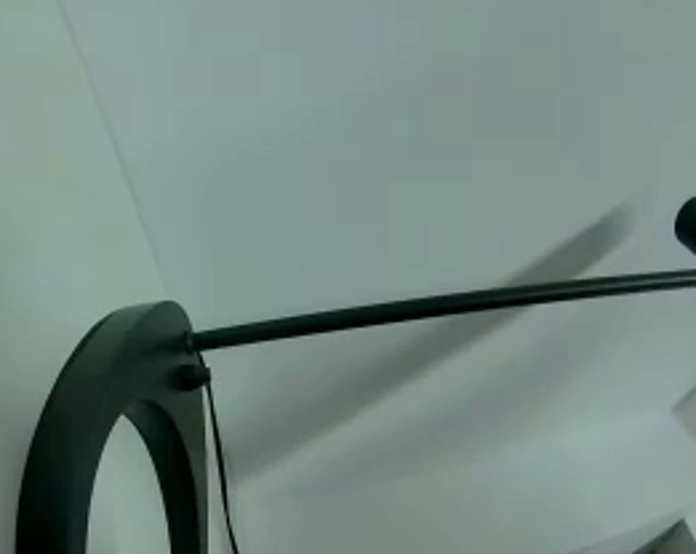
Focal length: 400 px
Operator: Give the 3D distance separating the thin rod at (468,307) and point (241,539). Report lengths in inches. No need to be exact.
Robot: 14 inches
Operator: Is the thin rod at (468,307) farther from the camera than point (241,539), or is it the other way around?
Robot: Point (241,539)
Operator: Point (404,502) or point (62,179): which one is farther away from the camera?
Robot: Point (404,502)
